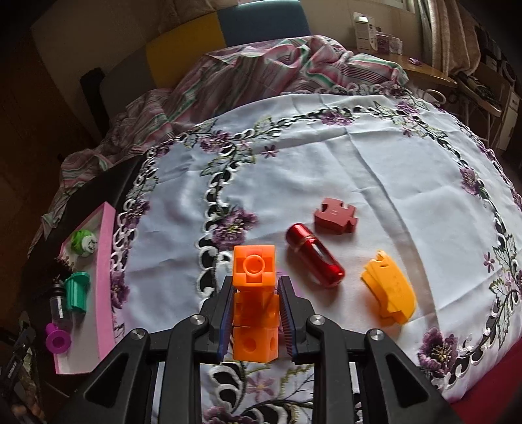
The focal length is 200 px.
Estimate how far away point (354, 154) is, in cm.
26.1
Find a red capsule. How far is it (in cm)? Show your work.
Location: (315, 254)
Opposite edges: (305, 263), (324, 246)
Size in pixels = sqrt((324 - 305)**2 + (263 - 246)**2) = 25 px
True size ~ 2.4 cm
Distance from the camera = focal length * true size / size in pixels = 200 * 2.4 / 25 = 19.2 cm
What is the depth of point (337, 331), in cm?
7.0
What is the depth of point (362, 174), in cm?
23.8
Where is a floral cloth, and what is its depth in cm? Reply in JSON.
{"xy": [326, 163], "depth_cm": 26.4}
